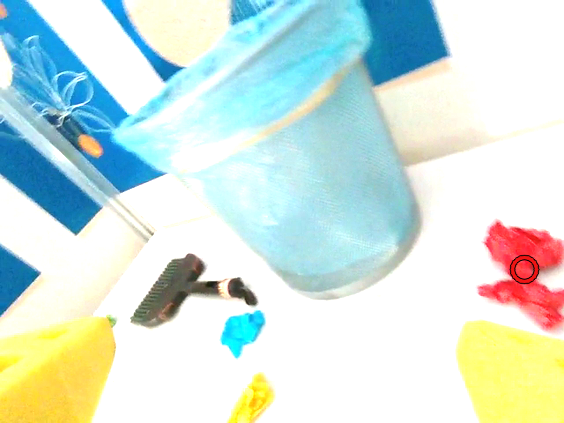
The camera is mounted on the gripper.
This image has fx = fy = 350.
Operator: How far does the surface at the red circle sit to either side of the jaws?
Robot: 20.8 cm to the right
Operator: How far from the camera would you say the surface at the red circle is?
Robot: 29.6 cm
